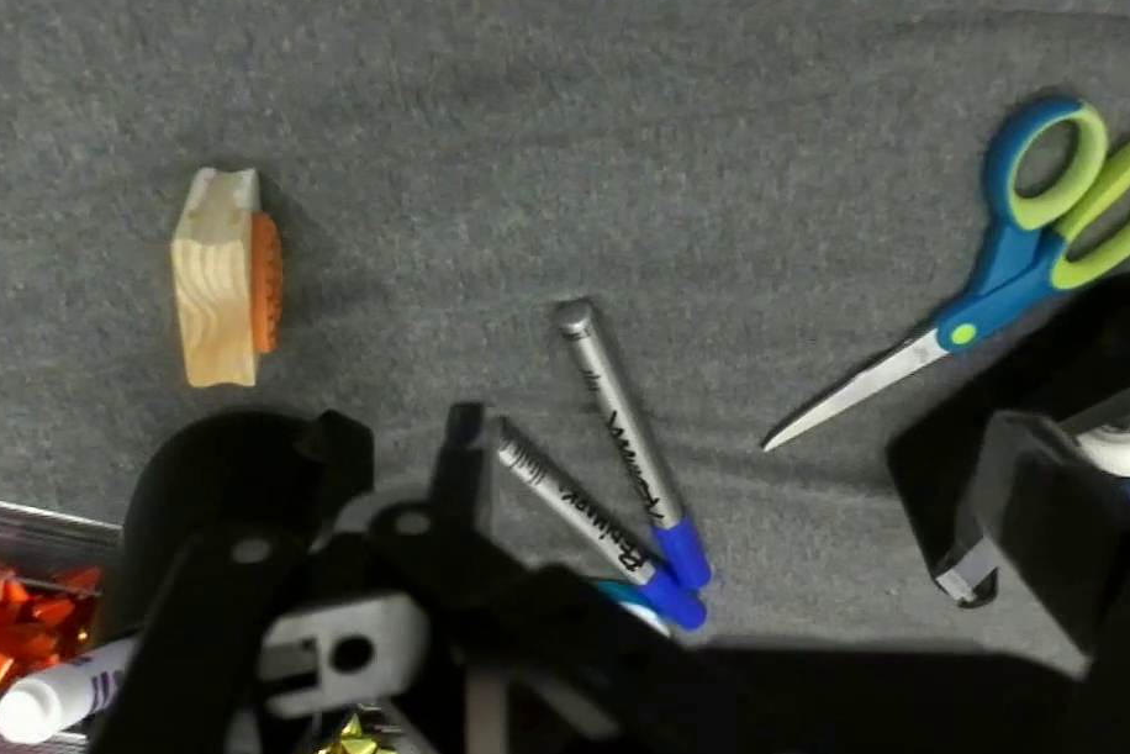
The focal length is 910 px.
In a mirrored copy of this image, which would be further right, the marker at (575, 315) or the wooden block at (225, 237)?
The wooden block.
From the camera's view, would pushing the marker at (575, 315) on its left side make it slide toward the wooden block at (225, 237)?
No.
